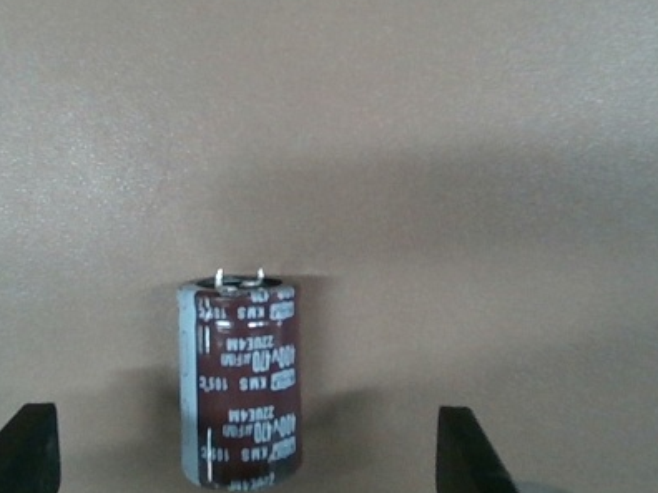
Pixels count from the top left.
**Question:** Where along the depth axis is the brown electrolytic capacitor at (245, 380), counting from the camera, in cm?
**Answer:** 14.8

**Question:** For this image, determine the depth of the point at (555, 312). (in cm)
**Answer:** 18.0

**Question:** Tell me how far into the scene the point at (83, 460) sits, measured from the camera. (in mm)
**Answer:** 179

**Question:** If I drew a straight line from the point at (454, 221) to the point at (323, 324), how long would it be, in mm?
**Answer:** 45

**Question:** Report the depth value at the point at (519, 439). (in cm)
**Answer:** 18.3

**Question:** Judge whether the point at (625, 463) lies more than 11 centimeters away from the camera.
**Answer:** yes

